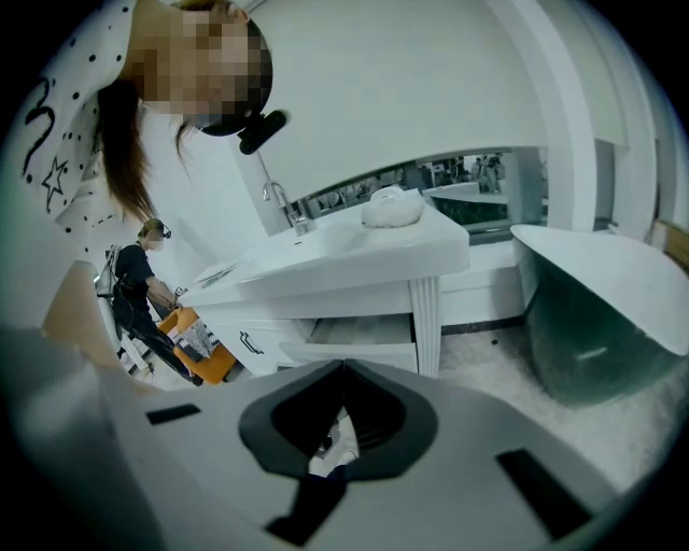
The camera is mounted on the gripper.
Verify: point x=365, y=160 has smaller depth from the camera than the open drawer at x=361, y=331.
no
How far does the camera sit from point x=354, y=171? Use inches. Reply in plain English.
Along the camera's viewing axis, point x=354, y=171 is 28.0 inches out.
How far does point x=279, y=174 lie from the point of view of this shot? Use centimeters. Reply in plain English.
Seen from the camera, point x=279, y=174 lies at a depth of 80.3 centimeters.
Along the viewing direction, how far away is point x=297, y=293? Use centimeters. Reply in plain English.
Point x=297, y=293 sits 26.7 centimeters from the camera.
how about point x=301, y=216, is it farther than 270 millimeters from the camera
yes
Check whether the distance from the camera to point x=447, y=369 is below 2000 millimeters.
yes
